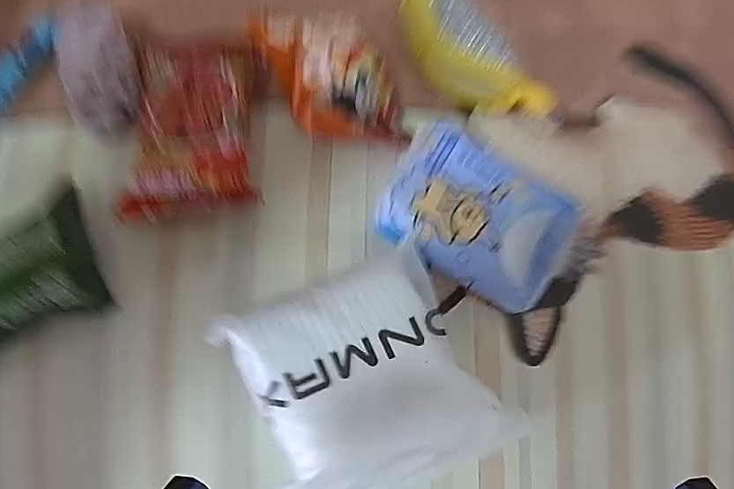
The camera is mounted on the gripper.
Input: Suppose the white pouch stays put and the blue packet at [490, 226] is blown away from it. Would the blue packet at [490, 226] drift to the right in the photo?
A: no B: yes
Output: B
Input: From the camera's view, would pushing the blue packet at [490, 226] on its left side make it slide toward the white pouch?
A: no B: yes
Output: A
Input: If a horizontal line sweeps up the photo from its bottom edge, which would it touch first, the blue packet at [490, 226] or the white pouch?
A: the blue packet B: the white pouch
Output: B
